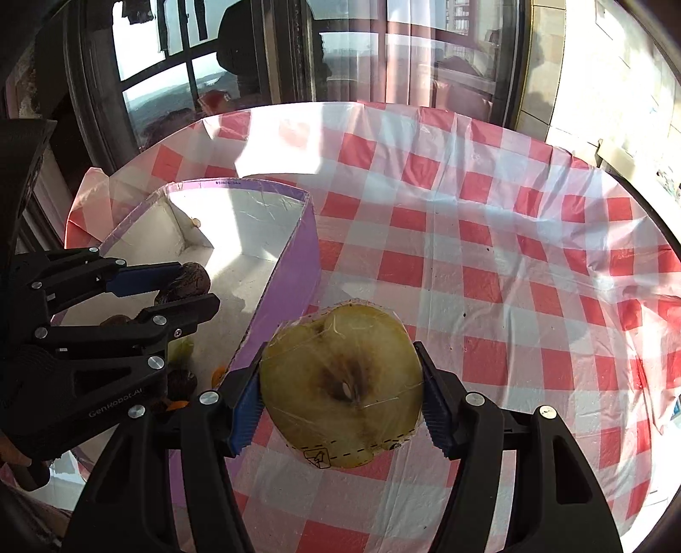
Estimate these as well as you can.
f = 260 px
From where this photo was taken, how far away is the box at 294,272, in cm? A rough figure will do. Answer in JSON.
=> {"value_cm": 22}
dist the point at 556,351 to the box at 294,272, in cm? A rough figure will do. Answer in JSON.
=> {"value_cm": 33}
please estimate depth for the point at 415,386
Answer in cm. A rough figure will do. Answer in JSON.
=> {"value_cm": 9}
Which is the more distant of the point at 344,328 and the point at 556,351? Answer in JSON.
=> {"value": "point at 556,351"}
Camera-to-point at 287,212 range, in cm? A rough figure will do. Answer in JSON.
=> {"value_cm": 28}
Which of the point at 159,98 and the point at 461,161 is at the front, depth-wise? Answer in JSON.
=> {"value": "point at 461,161"}
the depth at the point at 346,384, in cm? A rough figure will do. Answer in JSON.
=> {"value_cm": 9}
